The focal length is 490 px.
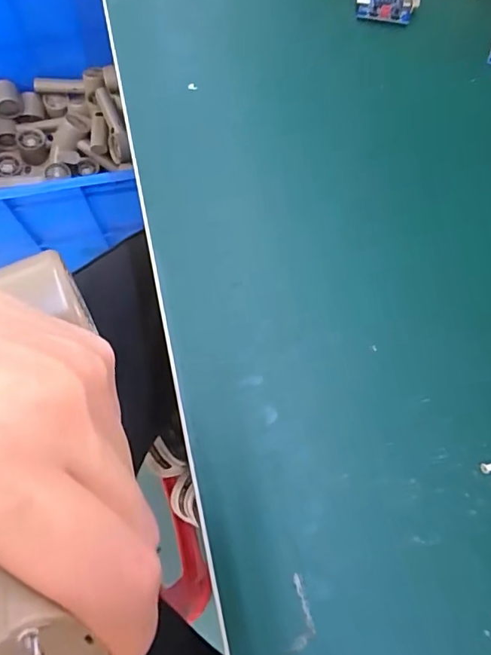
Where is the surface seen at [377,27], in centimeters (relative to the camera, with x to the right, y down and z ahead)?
(7.5, -16.9, 26.3)

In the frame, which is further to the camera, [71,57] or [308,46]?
[71,57]

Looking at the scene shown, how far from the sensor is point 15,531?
102 millimetres

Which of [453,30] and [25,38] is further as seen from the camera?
[25,38]

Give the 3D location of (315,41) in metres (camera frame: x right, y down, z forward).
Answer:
(0.040, -0.164, 0.267)

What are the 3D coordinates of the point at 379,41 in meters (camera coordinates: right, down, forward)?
(0.076, -0.161, 0.263)

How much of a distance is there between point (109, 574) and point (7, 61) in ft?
3.54

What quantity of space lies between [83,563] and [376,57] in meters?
0.28

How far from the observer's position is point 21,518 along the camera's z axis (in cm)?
10.2

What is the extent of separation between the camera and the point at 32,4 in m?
0.82

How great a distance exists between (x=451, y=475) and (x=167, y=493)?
56.4cm

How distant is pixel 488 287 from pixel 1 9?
0.98m

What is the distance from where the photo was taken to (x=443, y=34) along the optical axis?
26.3cm

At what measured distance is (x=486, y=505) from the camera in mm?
194

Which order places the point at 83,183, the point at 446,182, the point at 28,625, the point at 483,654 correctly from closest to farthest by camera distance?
the point at 28,625
the point at 483,654
the point at 446,182
the point at 83,183

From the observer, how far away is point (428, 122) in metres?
0.25

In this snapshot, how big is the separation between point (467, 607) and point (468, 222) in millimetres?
161

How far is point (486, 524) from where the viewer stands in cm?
19.2

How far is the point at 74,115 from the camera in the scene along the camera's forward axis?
0.96 metres

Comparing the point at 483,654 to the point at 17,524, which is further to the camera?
the point at 483,654

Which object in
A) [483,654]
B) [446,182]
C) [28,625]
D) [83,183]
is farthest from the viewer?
[83,183]

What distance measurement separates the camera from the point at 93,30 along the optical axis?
34.46 inches

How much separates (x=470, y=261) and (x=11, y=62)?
101.2cm
